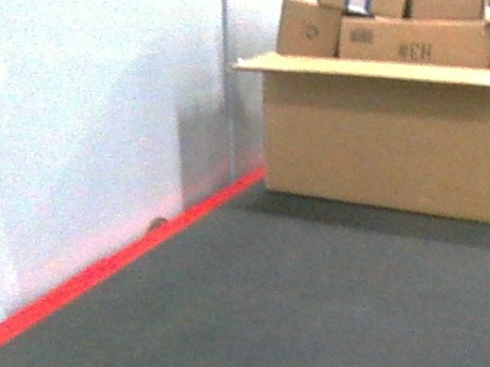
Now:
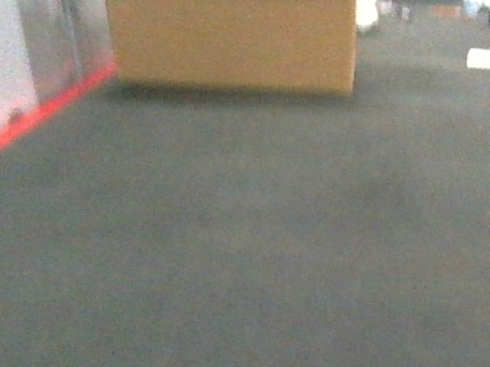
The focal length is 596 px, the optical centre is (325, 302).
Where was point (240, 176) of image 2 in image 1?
[354, 334]
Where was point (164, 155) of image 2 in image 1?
[281, 293]
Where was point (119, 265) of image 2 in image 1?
out of view
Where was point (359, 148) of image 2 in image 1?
out of view
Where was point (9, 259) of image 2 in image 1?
out of view
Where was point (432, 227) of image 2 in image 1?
out of view
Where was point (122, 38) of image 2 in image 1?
[274, 149]
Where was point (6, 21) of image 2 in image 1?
[162, 135]
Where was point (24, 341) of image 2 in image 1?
out of view
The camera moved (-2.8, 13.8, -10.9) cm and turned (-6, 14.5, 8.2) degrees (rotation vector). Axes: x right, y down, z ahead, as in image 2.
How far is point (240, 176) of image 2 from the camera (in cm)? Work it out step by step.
In image 1: (354, 334)
Lens distortion: small
Without the rotation = (354, 334) rotated by (6, -14.5, -8.2) degrees = (202, 278)
Parallax in y = 278 - 176 = 102 px
Pixels from centre = 278 - 302 = -24 px
Depth = (focal length * move down - pixels from centre * move ahead) / parallax = (596 * 13.8 - (-24) * (-10.9)) / 102 = (8224.8 - 261.6) / 102 = 7963.2 / 102 = 78.1 cm
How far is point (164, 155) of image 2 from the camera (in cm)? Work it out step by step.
In image 1: (281, 293)
Lens distortion: small
Without the rotation = (281, 293) rotated by (6, -14.5, -8.2) degrees = (117, 246)
Parallax in y = 246 - 155 = 91 px
Pixels from centre = 246 - 302 = -56 px
Depth = (focal length * move down - pixels from centre * move ahead) / parallax = (596 * 13.8 - (-56) * (-10.9)) / 91 = (8224.8 - 610.4) / 91 = 7614.4 / 91 = 83.7 cm
